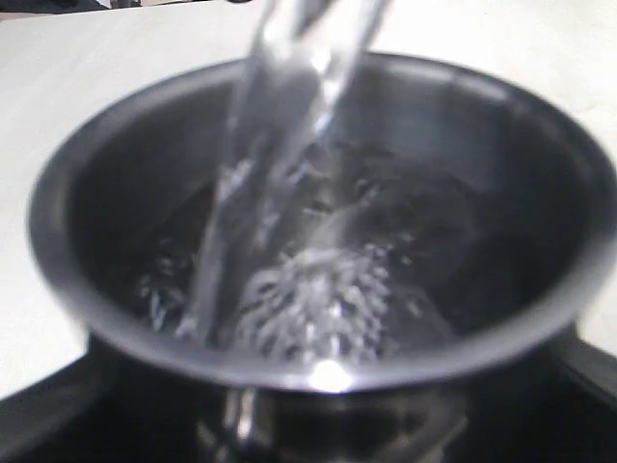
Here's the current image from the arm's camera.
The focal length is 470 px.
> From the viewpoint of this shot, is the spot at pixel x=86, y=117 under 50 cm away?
Yes.
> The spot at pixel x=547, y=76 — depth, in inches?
Around 11.9 in.
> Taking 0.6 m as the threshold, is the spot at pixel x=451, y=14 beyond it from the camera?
No.
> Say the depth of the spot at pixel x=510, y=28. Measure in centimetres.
Maybe 37.5 cm.
